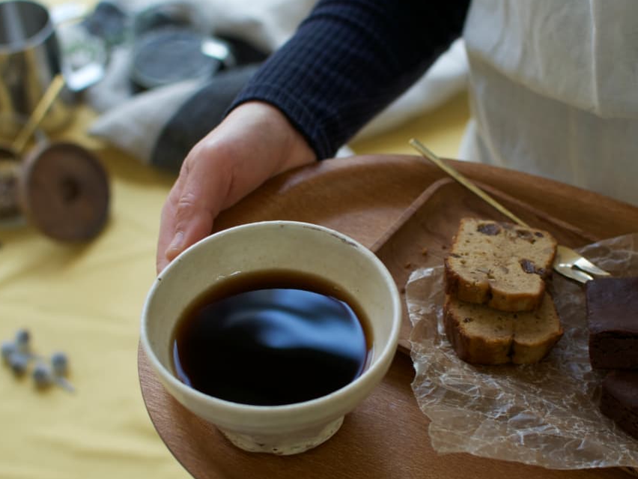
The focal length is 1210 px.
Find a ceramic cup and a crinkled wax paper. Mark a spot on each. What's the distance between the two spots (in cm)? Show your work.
Ceramic cup: pixel (264, 257), depth ≈ 56.6 cm
Crinkled wax paper: pixel (567, 375), depth ≈ 58.0 cm
Gap in the image plane ≈ 15.5 cm
Depth gap = 58.0 − 56.6 = 1.4 cm
Total distance = √(gap in the image plane² + depth gap²) = √(15.5² + 1.4²) = 15.6 cm
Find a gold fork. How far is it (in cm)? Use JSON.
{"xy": [563, 253], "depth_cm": 62.8}
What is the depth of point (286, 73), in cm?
69.3
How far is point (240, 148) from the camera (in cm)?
63.8
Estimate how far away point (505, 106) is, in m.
0.713
